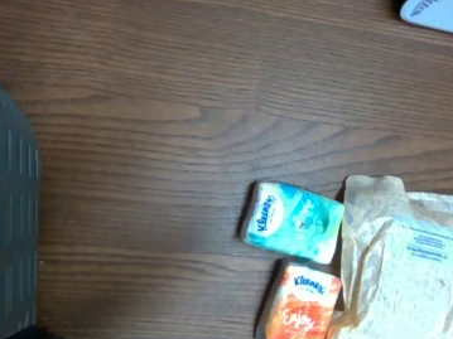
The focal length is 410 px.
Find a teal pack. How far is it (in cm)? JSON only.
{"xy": [295, 217], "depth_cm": 32.8}
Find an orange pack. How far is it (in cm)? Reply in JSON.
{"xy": [295, 319], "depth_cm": 33.1}
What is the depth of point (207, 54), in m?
0.342
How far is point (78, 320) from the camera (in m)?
0.323
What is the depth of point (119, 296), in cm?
32.9
